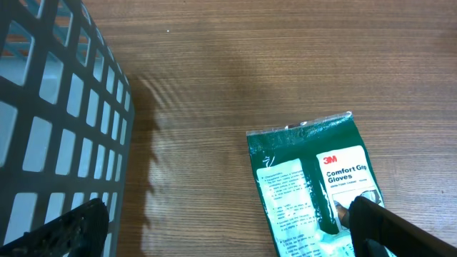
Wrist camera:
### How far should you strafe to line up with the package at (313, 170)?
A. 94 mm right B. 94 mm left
A.

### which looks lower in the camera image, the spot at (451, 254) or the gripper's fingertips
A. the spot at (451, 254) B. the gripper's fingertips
A.

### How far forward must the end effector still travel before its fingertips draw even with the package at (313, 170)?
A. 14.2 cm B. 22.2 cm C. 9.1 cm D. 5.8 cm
A.

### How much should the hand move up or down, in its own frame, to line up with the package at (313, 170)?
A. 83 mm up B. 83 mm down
B.

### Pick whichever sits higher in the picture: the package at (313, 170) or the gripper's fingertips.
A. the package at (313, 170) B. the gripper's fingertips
A.

